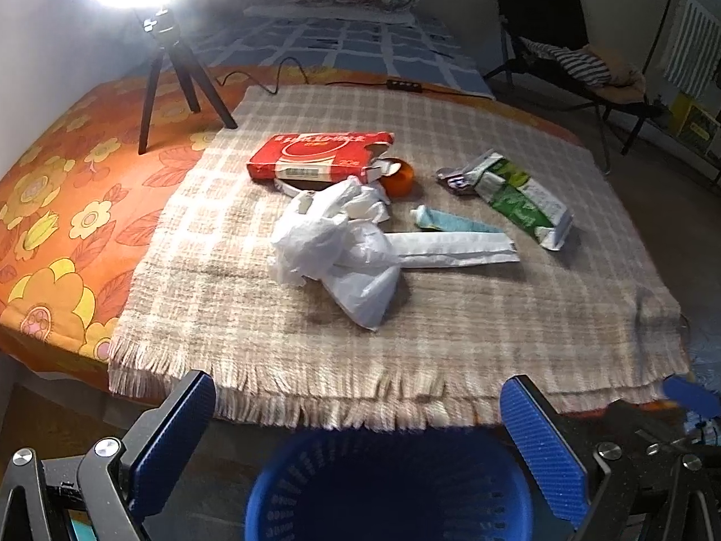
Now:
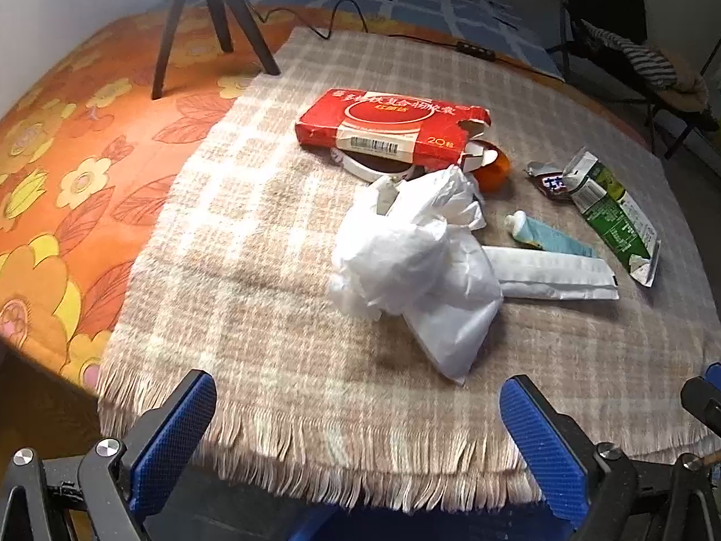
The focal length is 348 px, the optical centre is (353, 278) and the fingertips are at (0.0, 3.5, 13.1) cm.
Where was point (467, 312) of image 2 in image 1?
[371, 276]
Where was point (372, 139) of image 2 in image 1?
[300, 168]
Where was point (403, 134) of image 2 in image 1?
[323, 160]
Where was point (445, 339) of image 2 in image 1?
[352, 294]
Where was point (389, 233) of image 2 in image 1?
[302, 223]
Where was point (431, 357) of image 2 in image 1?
[346, 310]
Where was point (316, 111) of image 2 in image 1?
[261, 153]
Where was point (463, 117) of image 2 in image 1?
[370, 141]
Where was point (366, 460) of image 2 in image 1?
[302, 387]
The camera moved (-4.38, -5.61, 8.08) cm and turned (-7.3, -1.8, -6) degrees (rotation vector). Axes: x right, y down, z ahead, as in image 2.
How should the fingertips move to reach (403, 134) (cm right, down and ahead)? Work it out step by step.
In image 1: (323, 160)
Lens distortion: too large to triangulate
Depth by eye ≈ 24.2 cm
Right of the camera ≈ 3.7 cm
Down from the camera ≈ -10.7 cm
From the fingertips = (right, down, depth) − fingertips = (3.7, -10.7, 24.2) − (0.0, 3.5, 13.1) = (3.7, -14.2, 11.1) cm
If I closed now, would that point be between the fingertips? no
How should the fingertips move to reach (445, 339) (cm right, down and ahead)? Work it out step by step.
In image 1: (352, 294)
Lens distortion: small
Without the rotation = (352, 294) rotated by (7.3, 1.8, 6) degrees = (364, 250)
Disparity in y = 250 − 339 = -89 px
Pixels from centre = 250 − 278 = -28 px
Depth = (focal length × move down − pixels from centre × move ahead) / disparity = (348 × (-5.61) − (-28) × 8.08) / (-89) = (-1952.28 − (-226.24)) / (-89) = -1726.04 / (-89) = 19.4 cm
Right of the camera ≈ 5.2 cm
Down from the camera ≈ 3.5 cm
From the fingertips = (right, down, depth) − fingertips = (5.2, 3.5, 19.4) − (0.0, 3.5, 13.1) = (5.2, 0.0, 6.3) cm
If I closed now, would that point be between the fingertips? no
